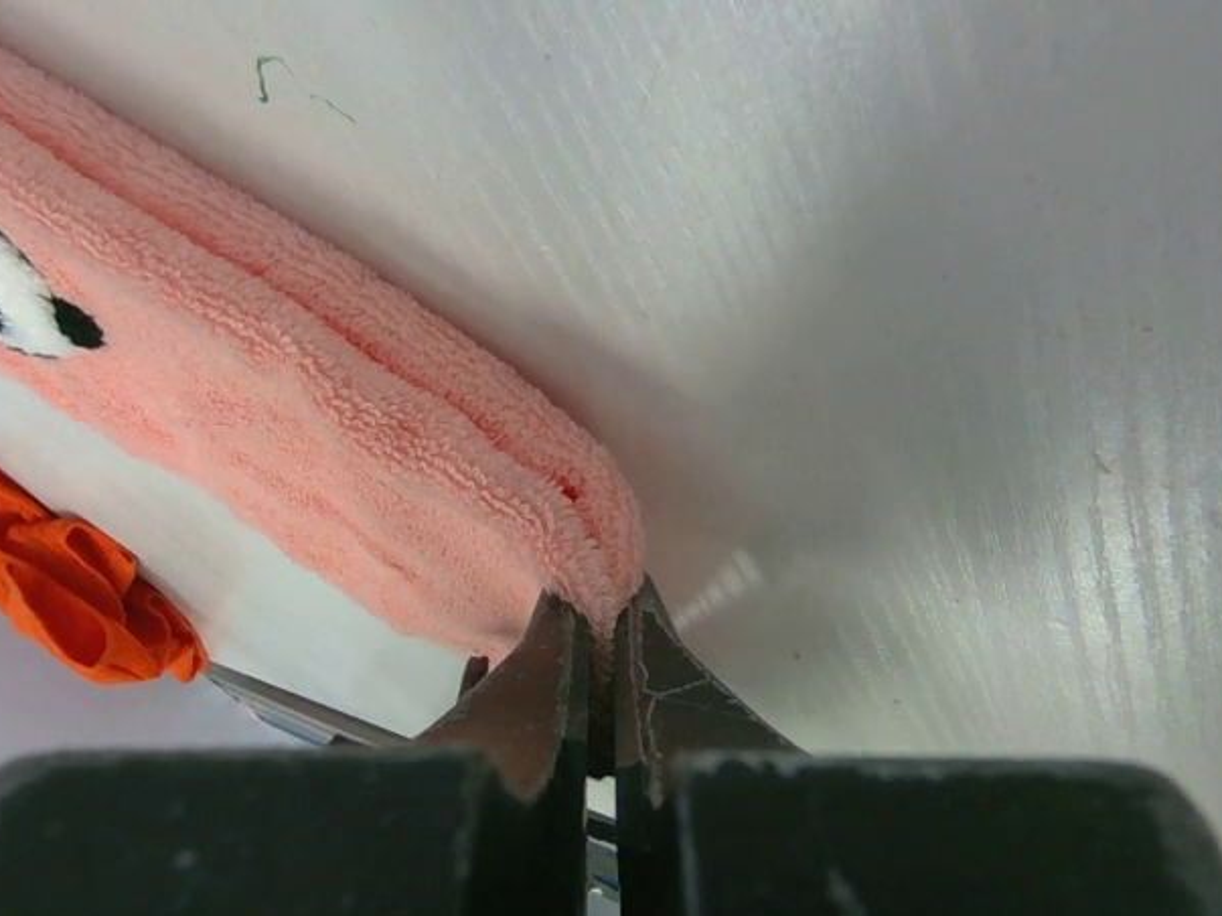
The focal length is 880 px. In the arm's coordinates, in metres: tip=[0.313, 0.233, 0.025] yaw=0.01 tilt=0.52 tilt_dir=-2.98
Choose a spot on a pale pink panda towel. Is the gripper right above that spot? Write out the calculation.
Pale pink panda towel: pixel (29, 248)
Where the gripper would land: (656, 507)
Offset right in the image ~ -0.117 m
Offset up in the image ~ 0.029 m
Image right, in the arm's axes = (cos(yaw), sin(yaw)) = (cos(0.01), sin(0.01)) = (1.000, 0.010)
Image up, in the arm's axes = (-sin(yaw), cos(yaw)) = (-0.010, 1.000)
Move = offset right * image right + offset up * image up = -0.117 * (1.000, 0.010) + 0.029 * (-0.010, 1.000) = (-0.117, 0.028) m
Goal = tip + move = (0.313, 0.233) + (-0.117, 0.028) = (0.196, 0.261) m
Length of the move = sqrt((-0.117)**2 + 0.028**2) = 0.120 m
Lined up (within 0.02 m)? 0.120 >= 0.02, so no
